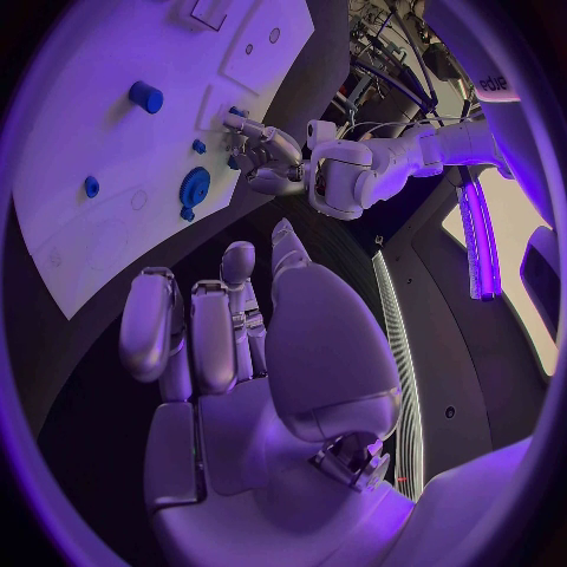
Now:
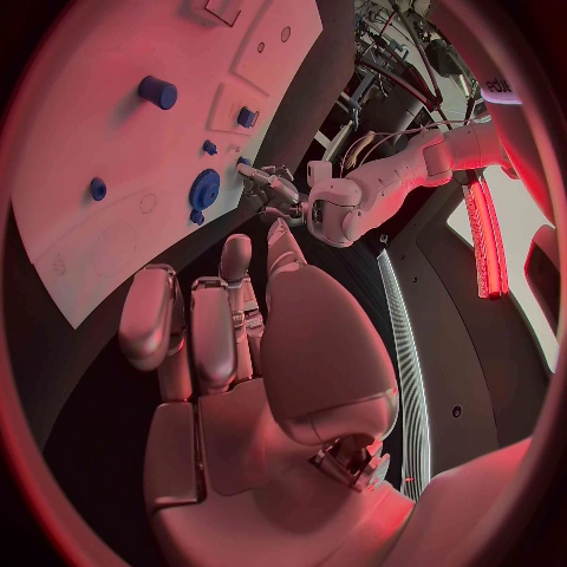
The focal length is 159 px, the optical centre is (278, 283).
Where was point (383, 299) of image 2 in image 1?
[377, 300]
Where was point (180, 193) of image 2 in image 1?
[170, 190]
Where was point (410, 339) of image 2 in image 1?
[404, 342]
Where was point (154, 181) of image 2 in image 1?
[144, 179]
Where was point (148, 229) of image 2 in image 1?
[139, 225]
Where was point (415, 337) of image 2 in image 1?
[409, 339]
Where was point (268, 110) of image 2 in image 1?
[259, 110]
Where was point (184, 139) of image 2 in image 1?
[174, 139]
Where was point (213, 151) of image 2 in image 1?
[202, 150]
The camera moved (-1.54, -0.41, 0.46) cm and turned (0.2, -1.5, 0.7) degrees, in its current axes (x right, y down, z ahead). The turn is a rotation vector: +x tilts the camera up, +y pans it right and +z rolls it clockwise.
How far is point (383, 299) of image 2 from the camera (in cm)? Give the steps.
Same point in image 1: (377, 300)
Lens distortion: too large to triangulate
Depth by eye ≈ 192.9 cm
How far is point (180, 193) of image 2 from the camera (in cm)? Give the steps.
Same point in image 1: (170, 190)
Lens distortion: too large to triangulate
Depth by eye ≈ 18.8 cm
